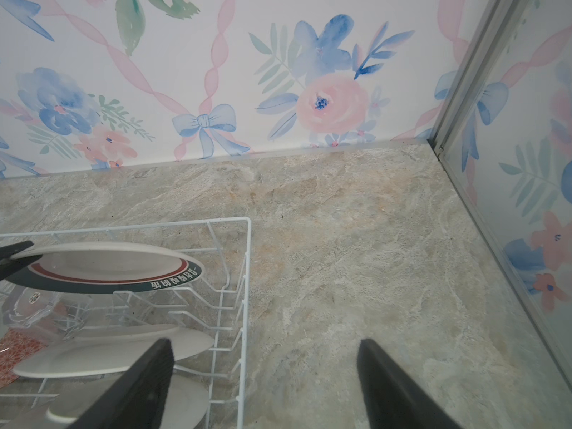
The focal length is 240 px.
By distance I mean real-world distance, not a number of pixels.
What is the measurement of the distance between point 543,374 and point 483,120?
1.203 ft

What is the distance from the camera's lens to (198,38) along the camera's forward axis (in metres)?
0.402

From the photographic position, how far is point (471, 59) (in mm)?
436

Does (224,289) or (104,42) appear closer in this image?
(224,289)

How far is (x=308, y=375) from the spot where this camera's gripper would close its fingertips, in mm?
250

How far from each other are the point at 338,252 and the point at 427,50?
1.190ft

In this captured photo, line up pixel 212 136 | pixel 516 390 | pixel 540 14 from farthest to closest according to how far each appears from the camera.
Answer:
pixel 212 136 > pixel 540 14 > pixel 516 390

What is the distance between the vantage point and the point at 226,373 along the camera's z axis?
12.00 inches

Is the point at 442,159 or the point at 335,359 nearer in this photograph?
the point at 335,359

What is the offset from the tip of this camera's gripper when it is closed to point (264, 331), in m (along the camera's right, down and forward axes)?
(-0.022, 0.102, 0.237)

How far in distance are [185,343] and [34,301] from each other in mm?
213

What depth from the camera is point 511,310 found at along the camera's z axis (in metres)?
0.336

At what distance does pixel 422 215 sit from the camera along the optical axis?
42.6cm

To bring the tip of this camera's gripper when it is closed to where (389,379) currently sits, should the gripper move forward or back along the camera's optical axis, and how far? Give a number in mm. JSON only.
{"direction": "back", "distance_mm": 20}

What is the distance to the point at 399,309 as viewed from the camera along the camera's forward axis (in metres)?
0.341

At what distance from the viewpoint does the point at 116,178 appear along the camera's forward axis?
1.767 ft

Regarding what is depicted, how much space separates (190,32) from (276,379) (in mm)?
515

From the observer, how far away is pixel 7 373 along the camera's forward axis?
283 mm

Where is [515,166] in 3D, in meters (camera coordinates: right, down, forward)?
(0.350, -0.069, 0.404)

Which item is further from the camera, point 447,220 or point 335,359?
point 447,220

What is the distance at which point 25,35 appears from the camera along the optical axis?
1.231ft

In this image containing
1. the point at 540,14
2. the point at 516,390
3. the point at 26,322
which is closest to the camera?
the point at 26,322

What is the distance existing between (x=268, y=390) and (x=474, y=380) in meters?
0.237

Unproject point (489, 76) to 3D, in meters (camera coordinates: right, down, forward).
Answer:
(0.342, -0.219, 0.440)

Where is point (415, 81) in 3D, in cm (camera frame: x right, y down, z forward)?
(24.1, -23.6, 47.8)

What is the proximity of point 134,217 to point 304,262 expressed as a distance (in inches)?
13.80

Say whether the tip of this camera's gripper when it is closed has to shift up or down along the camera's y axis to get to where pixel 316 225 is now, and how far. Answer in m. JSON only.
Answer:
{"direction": "up", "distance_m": 0.032}
